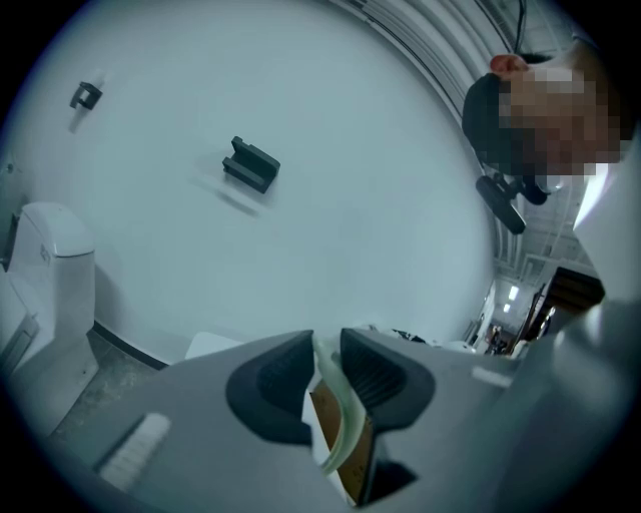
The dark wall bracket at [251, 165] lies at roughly 443 mm from the camera.
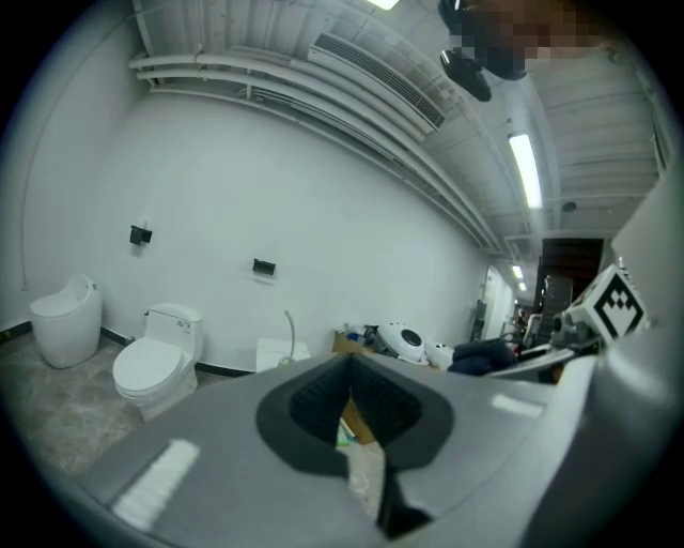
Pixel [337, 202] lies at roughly 1521 mm from the camera.
